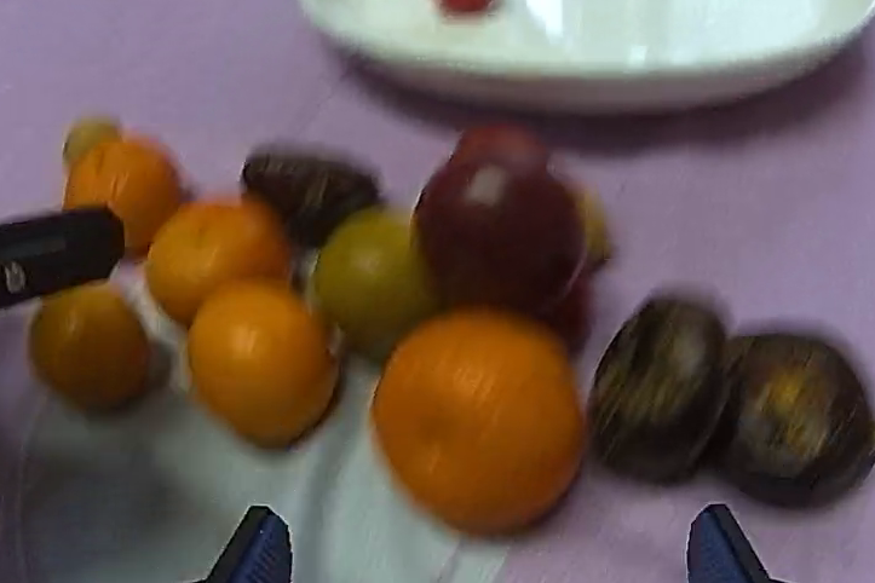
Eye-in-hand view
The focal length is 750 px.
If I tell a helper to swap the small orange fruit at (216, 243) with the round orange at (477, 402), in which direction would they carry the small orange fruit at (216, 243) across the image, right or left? Right.
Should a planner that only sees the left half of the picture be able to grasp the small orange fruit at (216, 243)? Yes.
